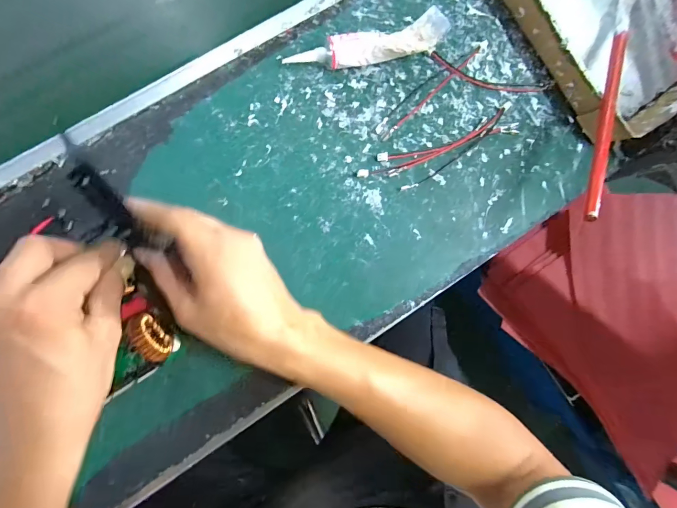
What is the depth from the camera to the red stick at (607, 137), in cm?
31.1
